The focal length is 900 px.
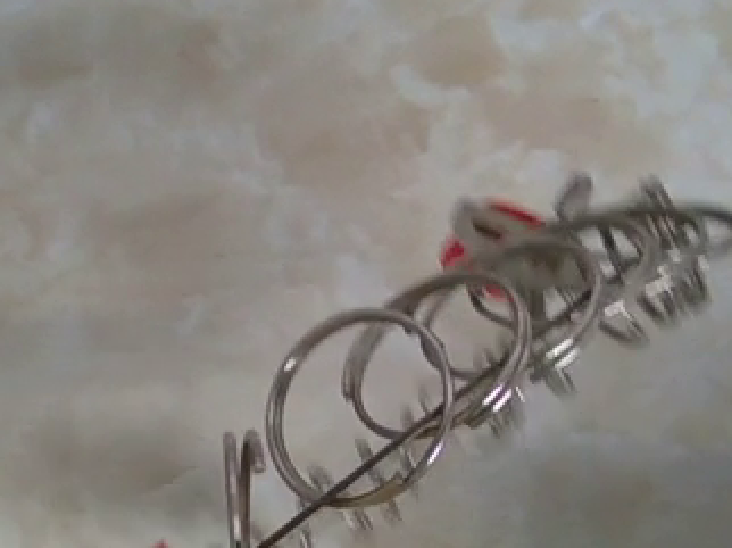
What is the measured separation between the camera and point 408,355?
0.34 m

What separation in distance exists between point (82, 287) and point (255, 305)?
68 mm

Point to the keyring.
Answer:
(437, 383)

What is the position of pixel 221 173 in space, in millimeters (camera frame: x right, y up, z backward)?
(-59, 40, -361)

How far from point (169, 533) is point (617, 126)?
0.803 ft

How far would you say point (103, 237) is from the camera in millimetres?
345

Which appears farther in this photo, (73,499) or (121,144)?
(121,144)

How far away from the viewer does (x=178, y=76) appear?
1.224ft

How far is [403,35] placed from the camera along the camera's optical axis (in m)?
0.39

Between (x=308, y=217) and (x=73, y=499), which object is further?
(x=308, y=217)

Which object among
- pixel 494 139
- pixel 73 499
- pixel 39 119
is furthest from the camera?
pixel 494 139

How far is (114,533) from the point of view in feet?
1.01

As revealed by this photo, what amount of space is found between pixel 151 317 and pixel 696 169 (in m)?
0.23

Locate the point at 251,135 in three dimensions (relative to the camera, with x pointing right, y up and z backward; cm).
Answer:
(-4.8, 5.7, -36.8)

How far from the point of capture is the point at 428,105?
0.38 metres

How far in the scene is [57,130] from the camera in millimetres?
358

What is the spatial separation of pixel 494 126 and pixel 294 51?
0.294 ft

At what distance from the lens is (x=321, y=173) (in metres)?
0.37
